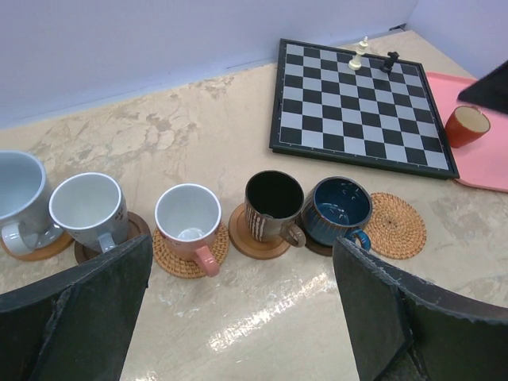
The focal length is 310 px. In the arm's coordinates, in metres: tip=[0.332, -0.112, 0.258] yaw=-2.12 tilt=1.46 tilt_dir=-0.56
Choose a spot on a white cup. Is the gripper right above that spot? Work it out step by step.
White cup: pixel (87, 204)
Where the gripper would land: (229, 339)
Offset right in the picture ≈ -0.166 m
Offset up in the picture ≈ 0.124 m
Picture right, in the arm's axes = (cos(yaw), sin(yaw)) = (cos(-2.12), sin(-2.12)) = (-0.522, -0.853)
Picture up, in the arm's axes = (-sin(yaw), cos(yaw)) = (0.853, -0.522)
Move = offset right × picture right + offset up × picture up = -0.166 × (-0.522, -0.853) + 0.124 × (0.853, -0.522) = (0.192, 0.077) m
New position = tip + move = (0.332, -0.112) + (0.192, 0.077) = (0.524, -0.035) m
Length of the move = √(0.192² + 0.077²) = 0.207 m
Lined up (within 0.02 m)? 0.207 ≥ 0.02, so no
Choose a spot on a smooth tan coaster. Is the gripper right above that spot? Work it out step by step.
Smooth tan coaster: pixel (258, 250)
Where the gripper would land: (229, 339)
Offset right in the picture ≈ 0.032 m
Offset up in the picture ≈ 0.105 m
Picture right, in the arm's axes = (cos(yaw), sin(yaw)) = (cos(-2.12), sin(-2.12)) = (-0.522, -0.853)
Picture up, in the arm's axes = (-sin(yaw), cos(yaw)) = (0.853, -0.522)
Move = offset right × picture right + offset up × picture up = 0.032 × (-0.522, -0.853) + 0.105 × (0.853, -0.522) = (0.073, -0.082) m
New position = tip + move = (0.332, -0.112) + (0.073, -0.082) = (0.405, -0.194) m
Length of the move = √(0.073² + (-0.082)²) = 0.110 m
Lined up (within 0.02 m)? 0.110 ≥ 0.02, so no
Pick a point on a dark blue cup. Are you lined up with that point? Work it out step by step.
Dark blue cup: pixel (337, 206)
Where the gripper would land: (229, 339)
Offset right in the picture ≈ 0.145 m
Offset up in the picture ≈ 0.172 m
Picture right, in the arm's axes = (cos(yaw), sin(yaw)) = (cos(-2.12), sin(-2.12)) = (-0.522, -0.853)
Picture up, in the arm's axes = (-sin(yaw), cos(yaw)) = (0.853, -0.522)
Move = offset right × picture right + offset up × picture up = 0.145 × (-0.522, -0.853) + 0.172 × (0.853, -0.522) = (0.071, -0.213) m
New position = tip + move = (0.332, -0.112) + (0.071, -0.213) = (0.403, -0.325) m
Length of the move = √(0.071² + (-0.213)²) = 0.225 m
Lined up (within 0.02 m)? 0.225 ≥ 0.02, so no
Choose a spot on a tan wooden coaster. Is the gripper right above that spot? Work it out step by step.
Tan wooden coaster: pixel (395, 230)
Where the gripper would land: (229, 339)
Offset right in the picture ≈ 0.232 m
Offset up in the picture ≈ 0.146 m
Picture right, in the arm's axes = (cos(yaw), sin(yaw)) = (cos(-2.12), sin(-2.12)) = (-0.522, -0.853)
Picture up, in the arm's axes = (-sin(yaw), cos(yaw)) = (0.853, -0.522)
Move = offset right × picture right + offset up × picture up = 0.232 × (-0.522, -0.853) + 0.146 × (0.853, -0.522) = (0.003, -0.274) m
New position = tip + move = (0.332, -0.112) + (0.003, -0.274) = (0.335, -0.386) m
Length of the move = √(0.003² + (-0.274)²) = 0.274 m
Lined up (within 0.02 m)? 0.274 ≥ 0.02, so no
